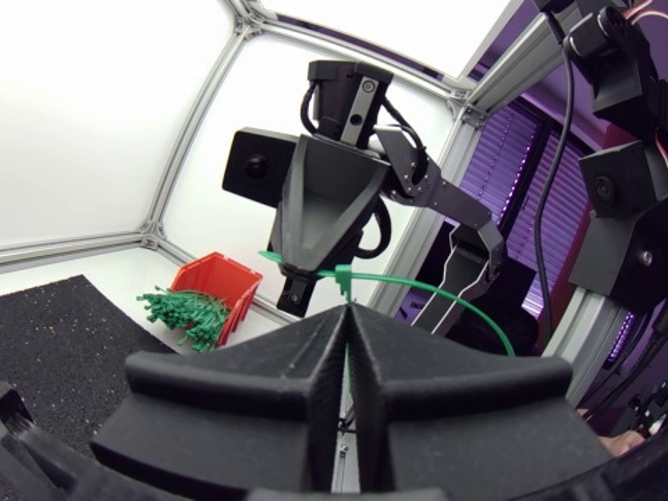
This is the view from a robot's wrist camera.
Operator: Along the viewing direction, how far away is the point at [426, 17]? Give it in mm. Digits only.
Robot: 493
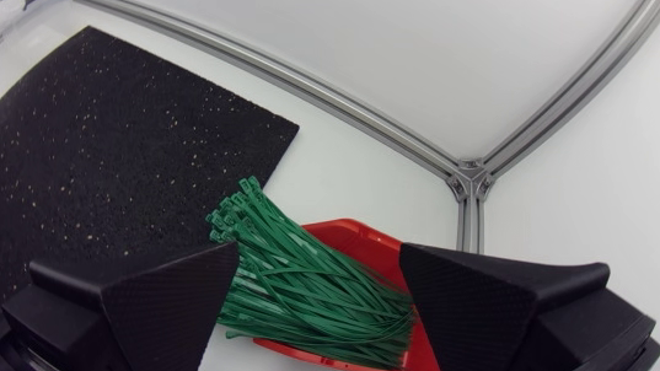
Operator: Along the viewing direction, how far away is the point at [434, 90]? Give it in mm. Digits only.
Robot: 463
